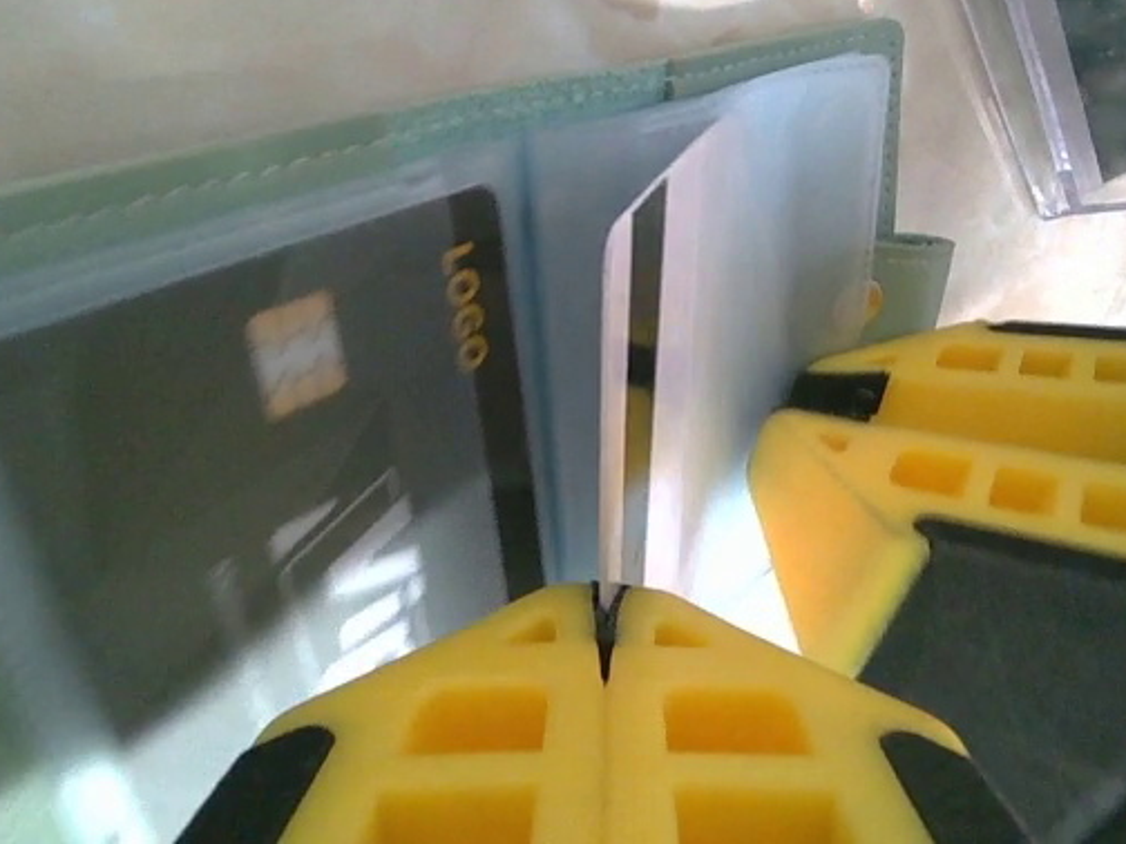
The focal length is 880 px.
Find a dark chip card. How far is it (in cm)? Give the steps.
Location: (264, 458)
Endpoints: (41, 555), (521, 399)
Size in the image = sqrt((521 - 41)^2 + (555 - 399)^2) = 505 px
Real size ≈ 5.3 cm
Distance = focal length * real size / size in the image = 880 * 5.3 / 505 = 9.2 cm
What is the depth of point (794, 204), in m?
0.136
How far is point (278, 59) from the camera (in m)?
0.088
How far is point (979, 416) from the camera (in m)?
0.142
